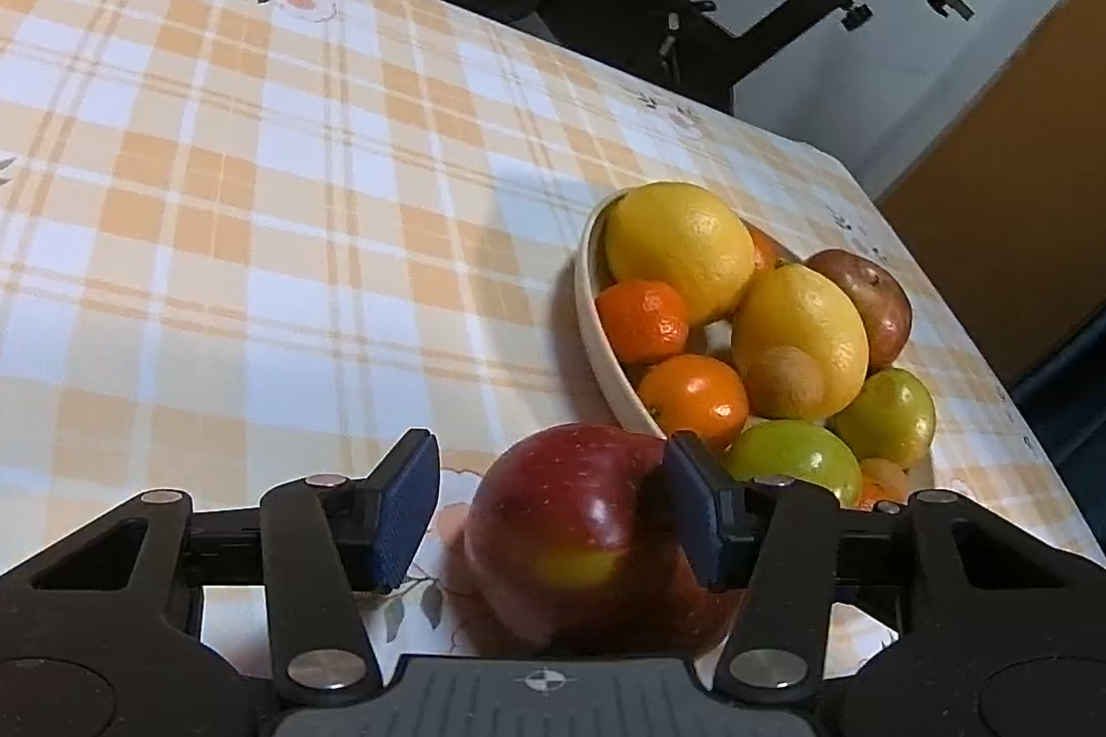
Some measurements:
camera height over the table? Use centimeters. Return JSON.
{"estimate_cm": 16.4}
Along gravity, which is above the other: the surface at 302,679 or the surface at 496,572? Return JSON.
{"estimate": "surface at 302,679"}
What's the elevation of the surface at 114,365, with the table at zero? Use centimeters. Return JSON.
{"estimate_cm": 0.0}
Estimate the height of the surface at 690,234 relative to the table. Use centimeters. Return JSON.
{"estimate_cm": 4.9}
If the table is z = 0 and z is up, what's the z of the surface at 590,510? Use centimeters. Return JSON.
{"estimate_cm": 6.0}
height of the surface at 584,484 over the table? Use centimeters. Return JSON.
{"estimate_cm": 6.1}
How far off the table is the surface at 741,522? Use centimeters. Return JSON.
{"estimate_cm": 9.7}
